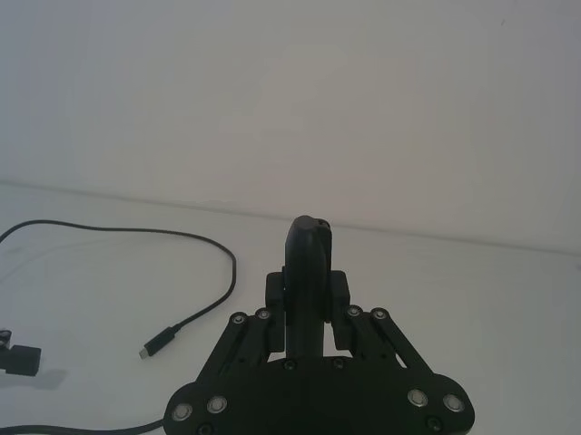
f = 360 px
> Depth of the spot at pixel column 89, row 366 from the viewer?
290 mm
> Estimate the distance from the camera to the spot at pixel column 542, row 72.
418 mm
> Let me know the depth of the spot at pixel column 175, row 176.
601 mm
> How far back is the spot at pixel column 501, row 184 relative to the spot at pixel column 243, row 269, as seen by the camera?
66 mm
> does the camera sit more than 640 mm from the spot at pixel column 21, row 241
No
